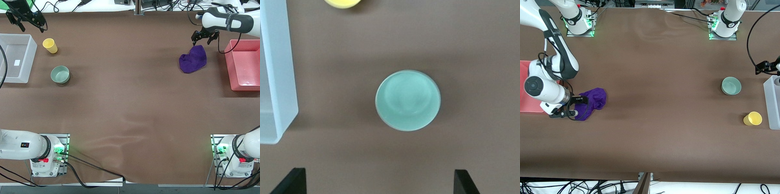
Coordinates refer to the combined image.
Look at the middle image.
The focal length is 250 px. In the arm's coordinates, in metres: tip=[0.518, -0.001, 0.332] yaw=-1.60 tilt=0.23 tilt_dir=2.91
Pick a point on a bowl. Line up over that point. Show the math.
Bowl: pixel (408, 100)
Going straight down, the gripper lands at: (400, 57)
Gap right in the image ≈ 0.017 m
Gap up in the image ≈ -0.090 m
Image right, in the arm's axes = (cos(yaw), sin(yaw)) = (cos(-1.60), sin(-1.60)) = (-0.029, -1.000)
Image up, in the arm's axes = (-sin(yaw), cos(yaw)) = (1.000, -0.029)
Move = gap right · image right + gap up · image up = 0.017 · (-0.029, -1.000) + (-0.090) · (1.000, -0.029) = (-0.090, -0.014) m
Target = tip + move = (0.518, -0.001) + (-0.090, -0.014) = (0.428, -0.015) m
Distance to move = √((-0.090)² + (-0.014)²) = 0.091 m
Lined up to begin with (within 0.02 m)? 0.091 ≥ 0.02, so no
